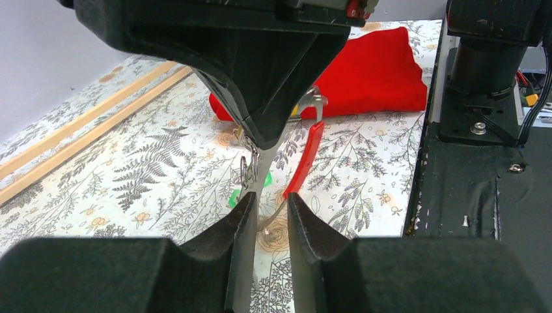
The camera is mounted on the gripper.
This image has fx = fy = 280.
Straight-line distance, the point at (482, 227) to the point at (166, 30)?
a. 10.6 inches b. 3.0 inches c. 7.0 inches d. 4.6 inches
a
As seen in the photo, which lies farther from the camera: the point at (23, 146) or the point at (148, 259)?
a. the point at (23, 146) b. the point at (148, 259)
a
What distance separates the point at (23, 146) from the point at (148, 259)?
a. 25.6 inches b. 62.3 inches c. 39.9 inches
a
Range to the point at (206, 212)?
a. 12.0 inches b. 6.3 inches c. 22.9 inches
a
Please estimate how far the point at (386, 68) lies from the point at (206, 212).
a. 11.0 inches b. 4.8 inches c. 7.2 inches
a
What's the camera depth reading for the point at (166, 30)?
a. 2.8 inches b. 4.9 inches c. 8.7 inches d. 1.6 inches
a
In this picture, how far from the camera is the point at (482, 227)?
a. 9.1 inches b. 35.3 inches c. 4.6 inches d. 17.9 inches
a
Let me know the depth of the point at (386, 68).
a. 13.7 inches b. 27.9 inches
a
